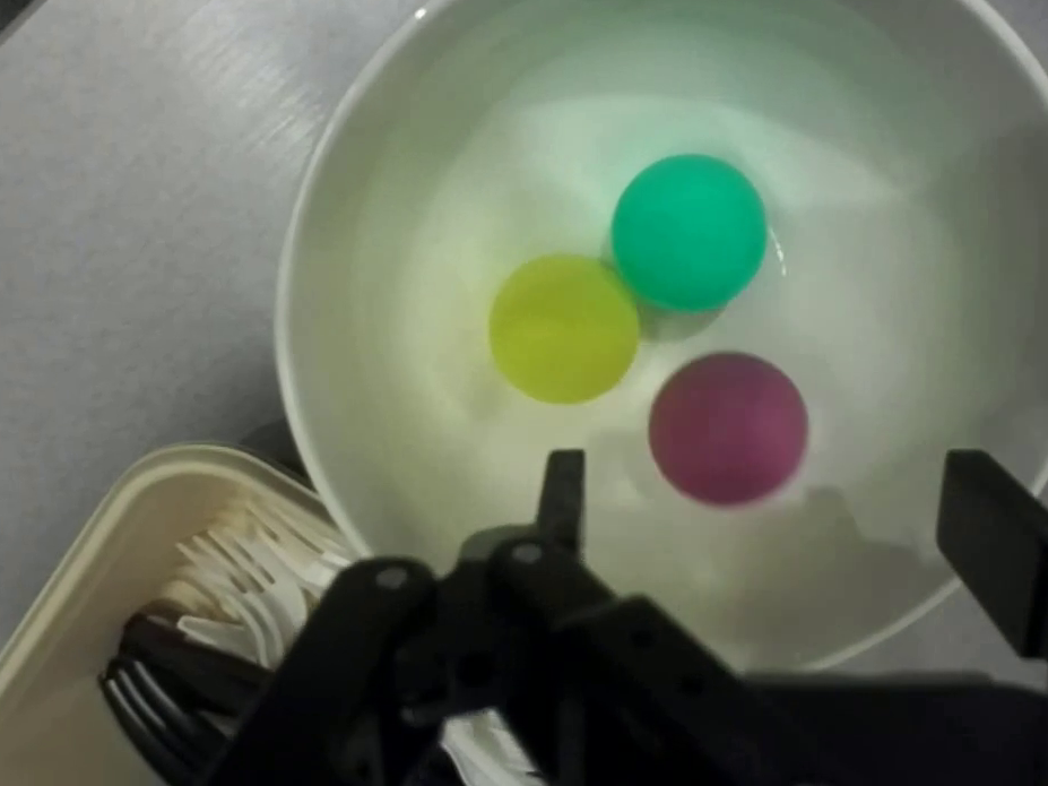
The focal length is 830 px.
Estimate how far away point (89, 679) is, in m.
0.251
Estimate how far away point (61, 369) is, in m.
0.242
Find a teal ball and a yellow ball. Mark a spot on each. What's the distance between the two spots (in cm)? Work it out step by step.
Teal ball: at (687, 232), depth ≈ 20.3 cm
Yellow ball: at (563, 329), depth ≈ 21.2 cm
Gap in the image plane ≈ 3.9 cm
Depth gap = 21.2 - 20.3 = 0.9 cm
Distance = sqrt(gap in the image plane^2 + depth gap^2) = sqrt(3.9^2 + 0.9^2) = 4.0 cm
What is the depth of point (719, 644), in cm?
22.0
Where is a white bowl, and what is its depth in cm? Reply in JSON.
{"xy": [928, 314], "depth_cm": 21.8}
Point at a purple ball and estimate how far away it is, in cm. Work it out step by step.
Position in the image: (729, 429)
Edge pixels: (649, 429), (808, 429)
Size in the image = 808 - 649 = 159 px
Real size ≈ 4.5 cm
Depth = focal length * real size / size in the image = 830 * 4.5 / 159 = 23.5 cm
